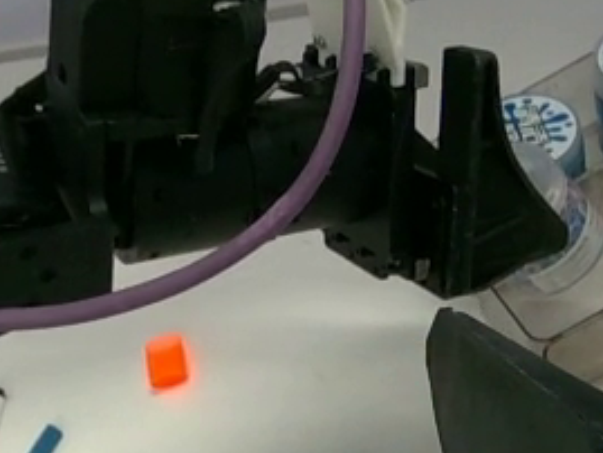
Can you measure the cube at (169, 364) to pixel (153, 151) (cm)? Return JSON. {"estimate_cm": 28.2}
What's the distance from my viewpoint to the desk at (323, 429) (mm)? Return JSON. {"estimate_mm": 520}
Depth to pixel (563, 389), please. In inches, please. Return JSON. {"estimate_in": 4.3}
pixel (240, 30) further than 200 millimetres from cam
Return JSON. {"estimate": true}
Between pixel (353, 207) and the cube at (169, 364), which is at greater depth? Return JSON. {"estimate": "cube at (169, 364)"}
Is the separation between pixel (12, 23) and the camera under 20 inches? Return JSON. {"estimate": false}
